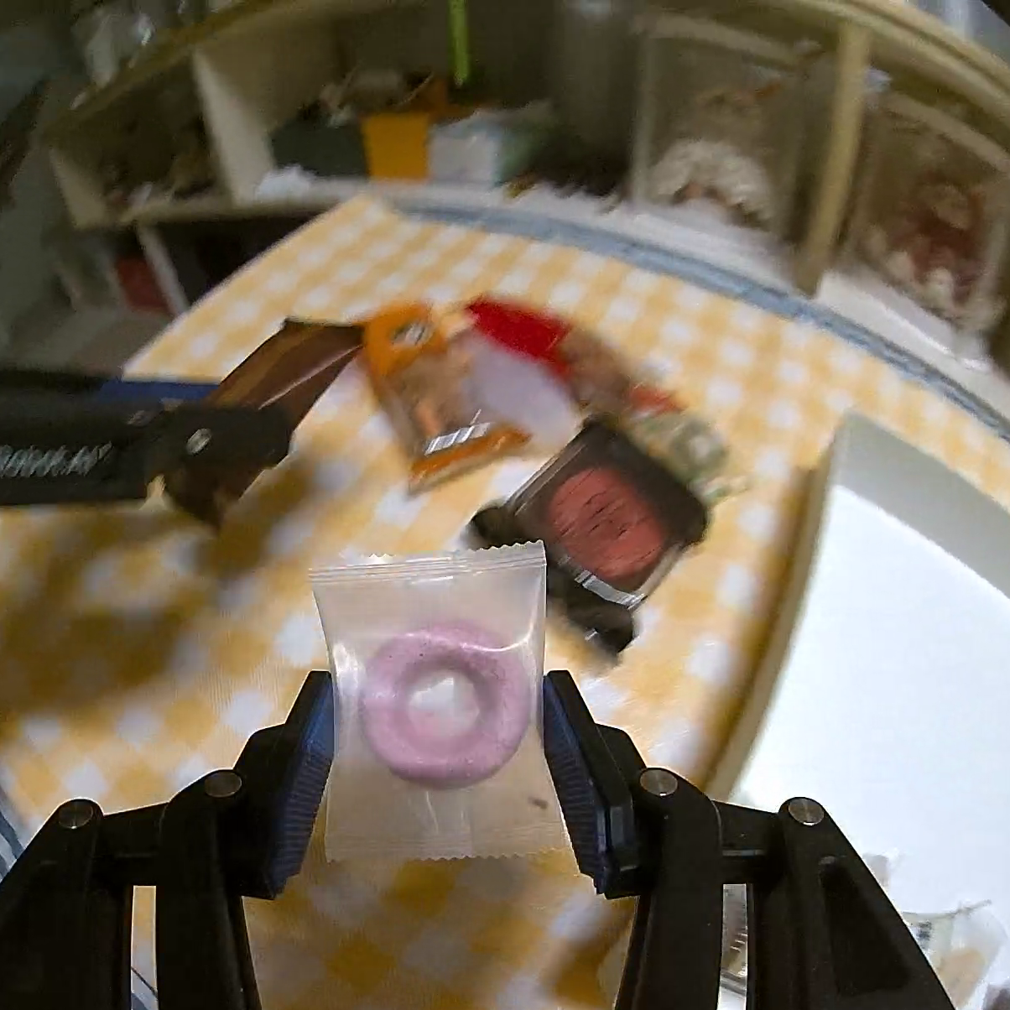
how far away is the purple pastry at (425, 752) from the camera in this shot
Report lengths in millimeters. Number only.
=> 98
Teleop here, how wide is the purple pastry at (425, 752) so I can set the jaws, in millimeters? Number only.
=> 36
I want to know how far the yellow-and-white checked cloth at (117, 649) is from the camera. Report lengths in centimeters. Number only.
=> 21.2
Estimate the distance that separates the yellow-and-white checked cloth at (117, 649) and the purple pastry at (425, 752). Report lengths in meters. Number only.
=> 0.190
